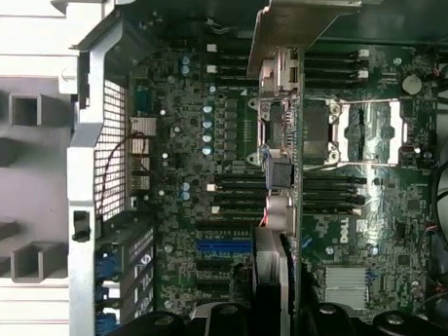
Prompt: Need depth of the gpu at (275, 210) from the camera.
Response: Roughly 15 cm

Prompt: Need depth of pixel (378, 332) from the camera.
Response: Roughly 10 cm

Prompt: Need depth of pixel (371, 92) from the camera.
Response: Roughly 38 cm

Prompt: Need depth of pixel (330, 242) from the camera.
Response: Roughly 39 cm

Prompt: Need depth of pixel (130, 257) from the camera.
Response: Roughly 31 cm

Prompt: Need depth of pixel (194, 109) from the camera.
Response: Roughly 39 cm

